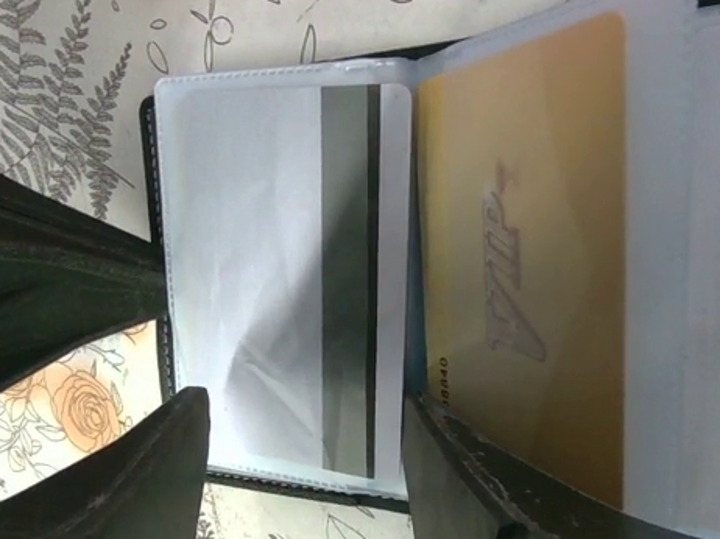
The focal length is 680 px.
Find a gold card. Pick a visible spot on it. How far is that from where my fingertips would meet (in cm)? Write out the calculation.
Where the fingertips would meet: at (303, 405), depth ≈ 14.9 cm
Gold card: at (522, 112), depth ≈ 11.9 cm
Forward = object depth − fingertip depth = 11.9 − 14.9 = -3.0 cm
Right of the fingertips ≈ 3.9 cm
Down from the fingertips ≈ -5.5 cm
Straight-line distance = √(forward² + right² + down²) = √((-3.0)² + 3.9² + (-5.5)²) = 7.4 cm
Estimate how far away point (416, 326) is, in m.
0.14
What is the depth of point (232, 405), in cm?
16.5
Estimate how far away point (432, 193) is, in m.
0.13
